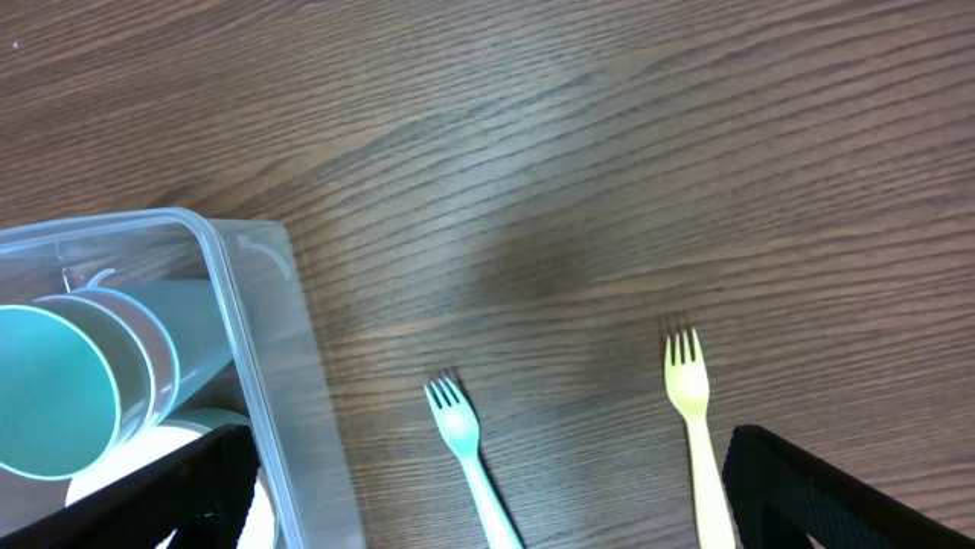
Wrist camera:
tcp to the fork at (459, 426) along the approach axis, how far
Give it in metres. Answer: about 0.174 metres
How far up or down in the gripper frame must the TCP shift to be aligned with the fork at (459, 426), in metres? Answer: 0.148 metres down
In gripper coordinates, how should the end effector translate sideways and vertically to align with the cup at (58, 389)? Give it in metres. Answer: 0.185 metres to the left, then 0.063 metres down
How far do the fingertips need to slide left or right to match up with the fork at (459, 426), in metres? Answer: 0.016 metres to the left
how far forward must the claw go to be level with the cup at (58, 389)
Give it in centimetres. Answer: about 9.9 centimetres
